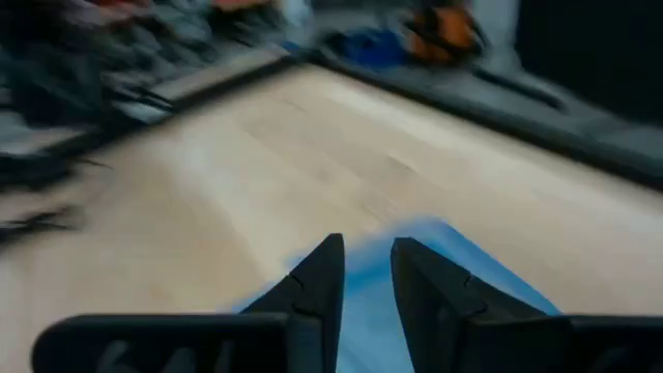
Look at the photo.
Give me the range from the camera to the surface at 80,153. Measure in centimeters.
Looks like 50 centimeters.

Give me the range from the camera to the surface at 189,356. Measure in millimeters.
36 millimeters or so.

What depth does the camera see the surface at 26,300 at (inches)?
12 inches, roughly.

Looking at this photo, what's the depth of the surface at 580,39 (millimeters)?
I'd estimate 1708 millimeters.

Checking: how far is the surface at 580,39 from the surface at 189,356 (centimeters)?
225 centimeters or so.

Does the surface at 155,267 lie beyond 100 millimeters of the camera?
Yes

